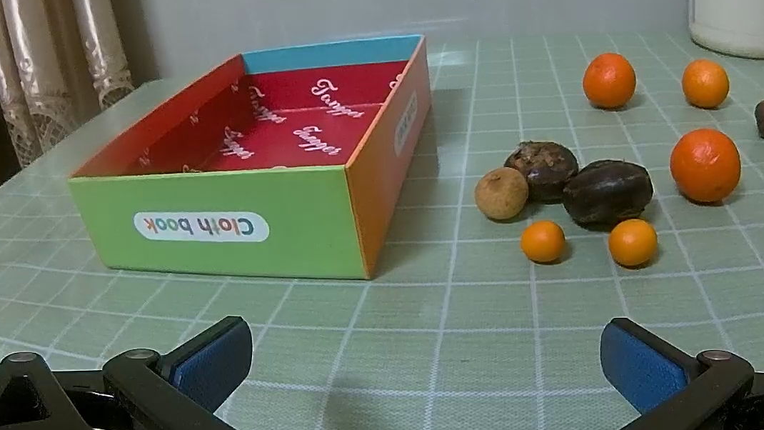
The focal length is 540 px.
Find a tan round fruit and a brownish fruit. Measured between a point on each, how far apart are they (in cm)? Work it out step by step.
Tan round fruit: pixel (501, 191), depth ≈ 25.7 cm
Brownish fruit: pixel (545, 166), depth ≈ 27.1 cm
Difference across the image ≈ 2.8 cm
Depth difference = 27.1 - 25.7 = 1.4 cm
Total distance = √(difference across the image² + depth difference²) = √(2.8² + 1.4²) = 3.1 cm
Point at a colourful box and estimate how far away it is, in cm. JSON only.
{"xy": [240, 194], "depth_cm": 21.9}
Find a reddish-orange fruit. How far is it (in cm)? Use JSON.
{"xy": [704, 159], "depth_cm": 24.2}
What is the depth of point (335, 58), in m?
0.424
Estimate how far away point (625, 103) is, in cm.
38.0
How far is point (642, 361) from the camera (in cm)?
11.0
